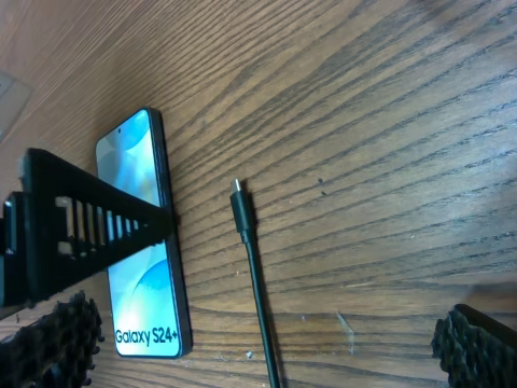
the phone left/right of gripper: Left.
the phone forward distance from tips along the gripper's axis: 3.4 in.
